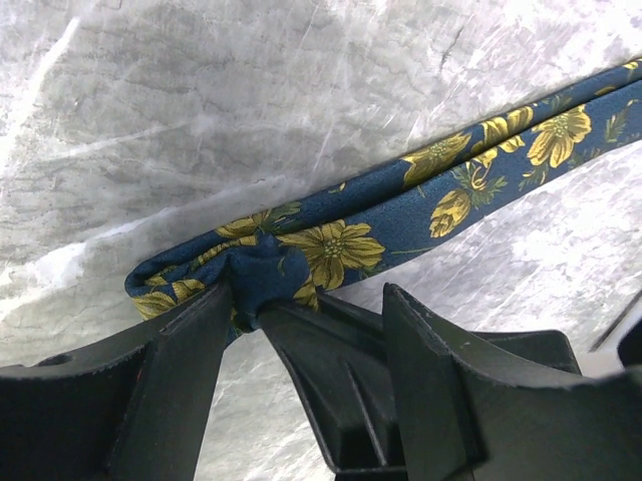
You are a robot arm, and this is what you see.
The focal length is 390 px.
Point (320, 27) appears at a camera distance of 12.8 cm.
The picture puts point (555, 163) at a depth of 20.2 cm.
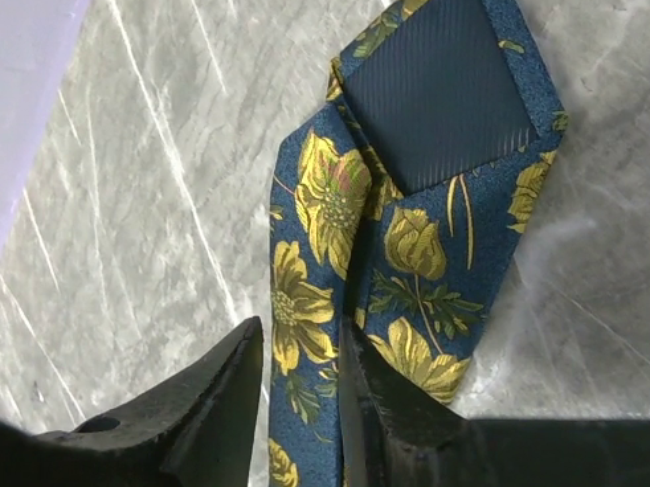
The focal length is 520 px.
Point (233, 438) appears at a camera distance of 10.0 cm.
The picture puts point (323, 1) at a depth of 15.9 cm.
